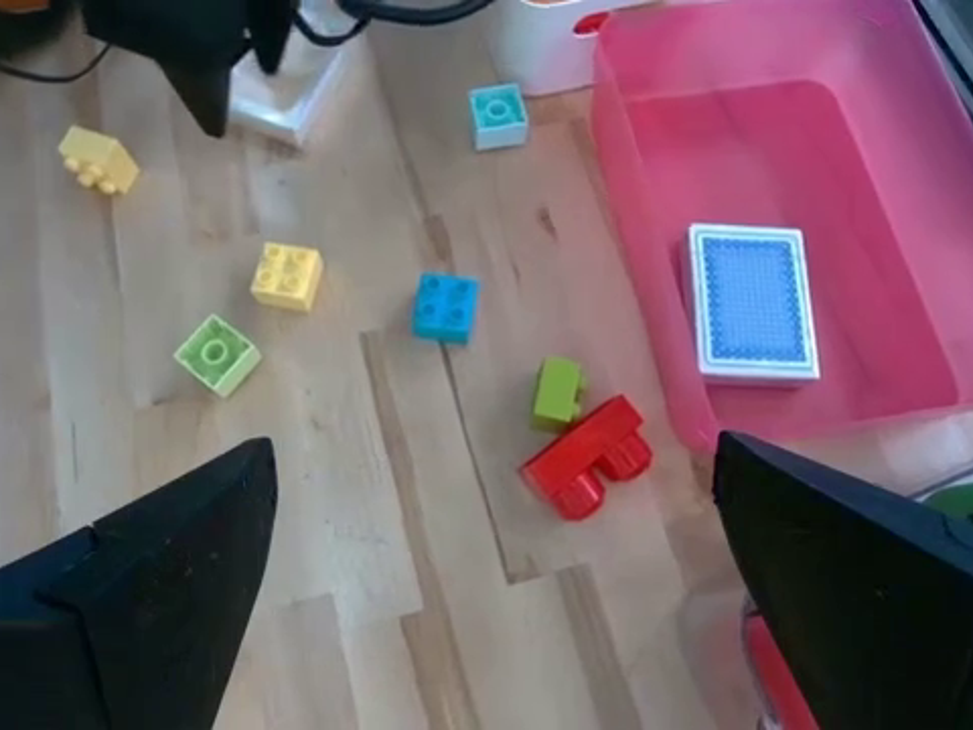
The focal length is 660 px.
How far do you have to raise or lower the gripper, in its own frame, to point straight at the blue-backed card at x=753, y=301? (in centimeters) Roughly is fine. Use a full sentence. In the gripper's frame, the vertical correction needed to align with the blue-backed card at x=753, y=301 is 4 cm down.
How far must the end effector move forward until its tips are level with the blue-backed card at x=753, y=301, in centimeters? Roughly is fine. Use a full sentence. Moving straight along its axis, the tool tip reaches the level of the blue-backed card at x=753, y=301 after 26 cm.
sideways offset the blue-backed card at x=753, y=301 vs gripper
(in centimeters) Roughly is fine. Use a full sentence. Seen from the wrist camera, the blue-backed card at x=753, y=301 is offset from the fingertips by 16 cm right.
